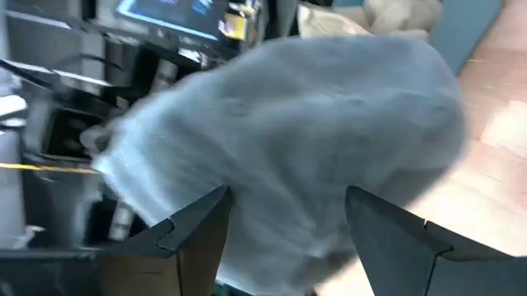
Prompt: Do I correct left or right to get aligned with the blue bin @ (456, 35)?
Response: right

Prompt: on the wrist cam picture how far up or down is the blue bin from where the fingers aim
(in metres)
Response: up: 0.075 meters

Prompt: How much reach is still needed along the approach axis to get level with the blue bin? (in metres)
Response: 0.215 meters

